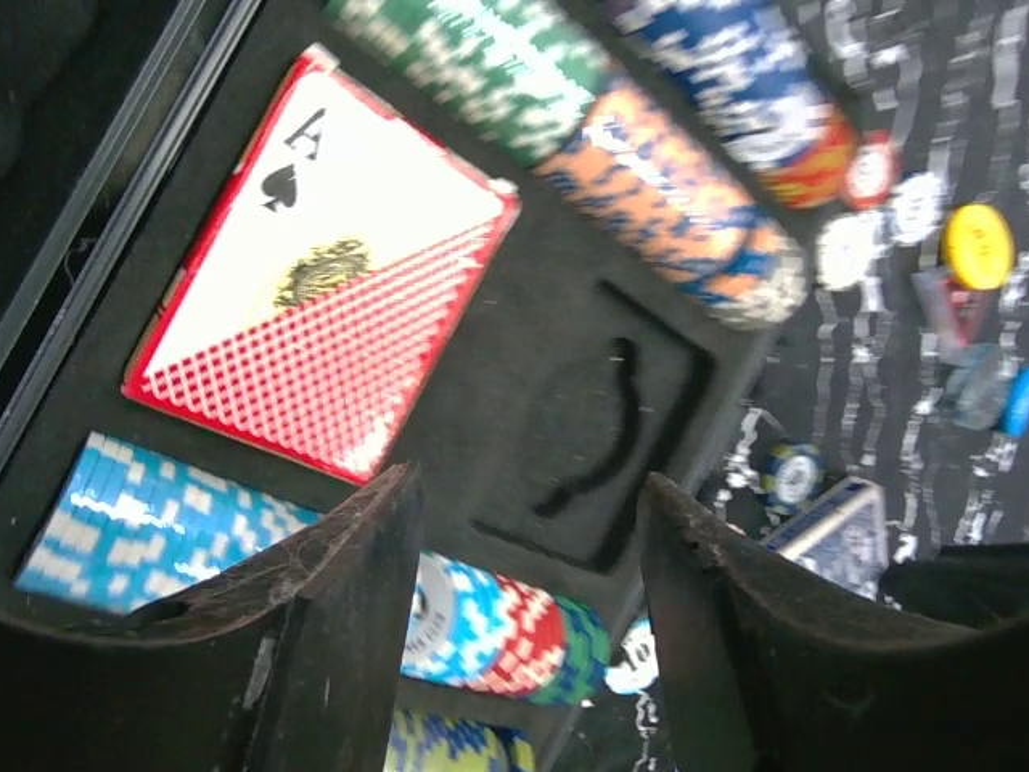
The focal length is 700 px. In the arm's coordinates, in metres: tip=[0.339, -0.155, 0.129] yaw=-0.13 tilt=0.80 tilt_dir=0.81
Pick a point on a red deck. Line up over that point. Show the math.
Red deck: at (325, 272)
Spot straight below the gripper: (416, 406)
Offset right in the picture ≈ -0.024 m
Offset up in the picture ≈ 0.040 m
Picture right, in the arm's axes = (cos(yaw), sin(yaw)) = (cos(-0.13), sin(-0.13)) = (0.992, -0.130)
Picture up, in the arm's axes = (-sin(yaw), cos(yaw)) = (0.130, 0.992)
Move = offset right · picture right + offset up · picture up = -0.024 · (0.992, -0.130) + 0.040 · (0.130, 0.992) = (-0.019, 0.043) m
Goal = tip + move = (0.339, -0.155) + (-0.019, 0.043) = (0.320, -0.112) m
Length of the move = √((-0.019)² + 0.043²) = 0.047 m
Lined up to begin with (within 0.02 m)? 0.047 ≥ 0.02, so no
